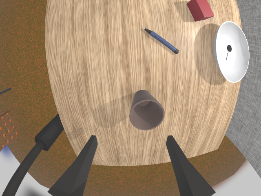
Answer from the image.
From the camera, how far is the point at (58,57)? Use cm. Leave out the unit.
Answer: 25
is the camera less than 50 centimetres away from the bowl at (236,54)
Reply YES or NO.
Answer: YES
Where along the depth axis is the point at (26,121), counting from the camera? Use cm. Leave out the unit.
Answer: 128
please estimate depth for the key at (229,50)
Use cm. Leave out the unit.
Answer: 23
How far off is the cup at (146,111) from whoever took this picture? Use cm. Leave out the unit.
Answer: 27
